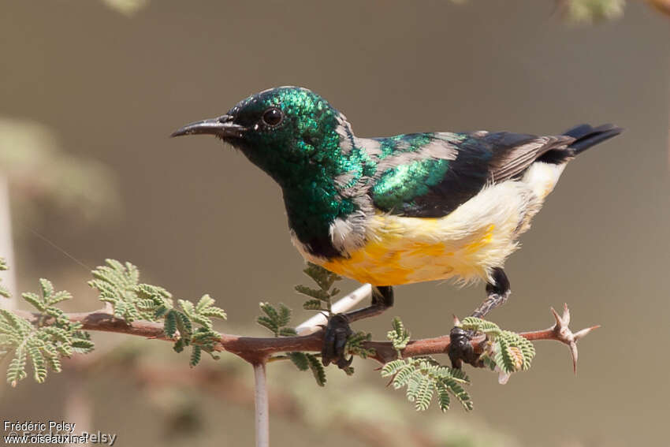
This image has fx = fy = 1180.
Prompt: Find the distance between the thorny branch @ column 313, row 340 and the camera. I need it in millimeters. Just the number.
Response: 221

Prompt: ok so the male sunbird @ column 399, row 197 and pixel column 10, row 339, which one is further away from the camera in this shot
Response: male sunbird @ column 399, row 197

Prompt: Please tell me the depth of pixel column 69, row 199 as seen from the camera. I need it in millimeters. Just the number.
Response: 325

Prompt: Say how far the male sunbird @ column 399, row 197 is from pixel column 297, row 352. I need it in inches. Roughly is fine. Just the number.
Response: 2

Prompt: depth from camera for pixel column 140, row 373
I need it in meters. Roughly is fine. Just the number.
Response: 0.31

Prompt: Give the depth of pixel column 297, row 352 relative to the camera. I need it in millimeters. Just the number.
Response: 223

